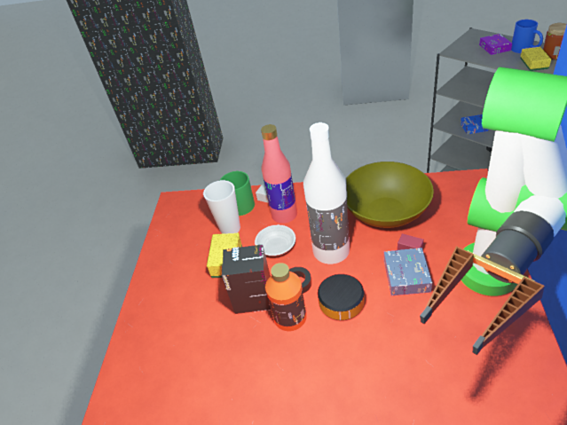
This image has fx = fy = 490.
<question>how far the cup at <224, 207> from the can at <341, 296>
[1] 100 mm [2] 308 mm [3] 539 mm [4] 176 mm</question>
<answer>2</answer>
<question>Straight-line distance, the bottle at <326, 200> to the box at <246, 278>?
[1] 735 mm [2] 195 mm [3] 303 mm [4] 472 mm</question>
<answer>2</answer>
<question>Let me know whether the bottle at <326, 200> is farther from the camera than 1900 mm.
[1] No [2] Yes</question>
<answer>1</answer>
<question>is the can at <341, 296> further away than 2000 mm from cam
[1] Yes [2] No</question>
<answer>2</answer>
<question>Depth order question: does the cup at <224, 207> come after the box at <246, 278> going away from the camera?
[1] No [2] Yes</question>
<answer>2</answer>
